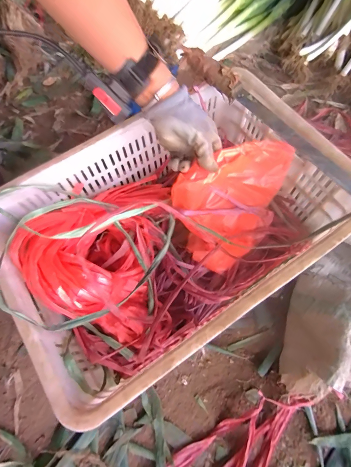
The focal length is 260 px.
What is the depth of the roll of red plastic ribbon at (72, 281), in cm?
43.6
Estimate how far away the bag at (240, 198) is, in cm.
46.5
